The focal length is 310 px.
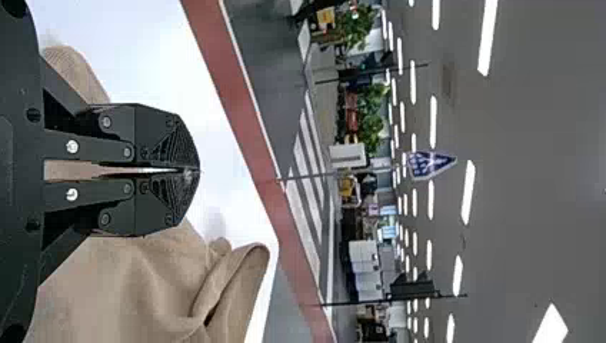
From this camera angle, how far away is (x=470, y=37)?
4.317 metres

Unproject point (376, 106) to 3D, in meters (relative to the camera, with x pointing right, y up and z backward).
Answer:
(2.932, 2.552, -12.376)

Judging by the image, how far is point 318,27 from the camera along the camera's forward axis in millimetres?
8481

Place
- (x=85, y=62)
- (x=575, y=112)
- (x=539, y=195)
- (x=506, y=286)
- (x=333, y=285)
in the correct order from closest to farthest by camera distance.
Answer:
1. (x=85, y=62)
2. (x=575, y=112)
3. (x=539, y=195)
4. (x=506, y=286)
5. (x=333, y=285)

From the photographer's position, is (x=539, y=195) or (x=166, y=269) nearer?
(x=166, y=269)

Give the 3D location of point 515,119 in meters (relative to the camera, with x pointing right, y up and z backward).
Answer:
(2.309, 0.555, -3.342)

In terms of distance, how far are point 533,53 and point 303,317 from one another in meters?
4.081

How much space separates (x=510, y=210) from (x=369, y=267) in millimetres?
5676

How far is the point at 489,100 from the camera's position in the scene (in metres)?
3.948

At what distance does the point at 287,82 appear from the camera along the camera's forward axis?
5139 millimetres

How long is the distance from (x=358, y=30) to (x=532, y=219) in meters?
7.015

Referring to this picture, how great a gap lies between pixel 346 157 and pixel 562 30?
5865 mm

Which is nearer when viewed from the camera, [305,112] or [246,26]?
[246,26]

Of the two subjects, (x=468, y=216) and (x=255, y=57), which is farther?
(x=468, y=216)

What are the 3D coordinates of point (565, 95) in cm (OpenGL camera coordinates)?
(212.0, 60.9, -247.9)

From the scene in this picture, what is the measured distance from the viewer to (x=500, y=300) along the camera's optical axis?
4468 mm

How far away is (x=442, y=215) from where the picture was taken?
23.803 feet

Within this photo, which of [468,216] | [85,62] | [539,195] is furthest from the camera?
[468,216]

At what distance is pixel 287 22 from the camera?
5759 millimetres

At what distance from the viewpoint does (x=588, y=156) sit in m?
2.313

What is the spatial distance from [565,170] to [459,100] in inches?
111.24

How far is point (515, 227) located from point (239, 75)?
365.3 cm

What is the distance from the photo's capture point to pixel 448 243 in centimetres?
714.3
